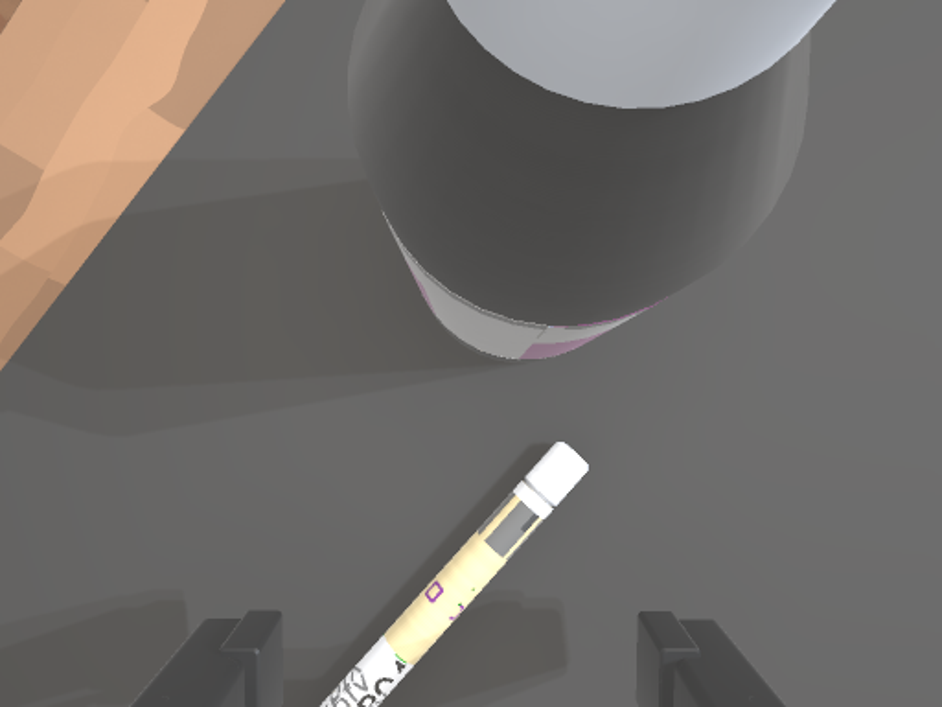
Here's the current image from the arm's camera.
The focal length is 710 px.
Query: How far are the tips of the gripper jaws from the bottle?
(A) 11 cm
(B) 5 cm
Result: A
Query: my fingertips and the spot at pixel x=63, y=26, less than 10 cm apart?
(A) No
(B) Yes
Result: A
Query: How far must I translate sideways so my jaws align with the spot at pixel x=696, y=496?
(A) right 6 cm
(B) left 6 cm
Result: A
Query: The spot at pixel x=839, y=582, left or right of the fingertips, and how much?
(A) left 9 cm
(B) right 9 cm
Result: B
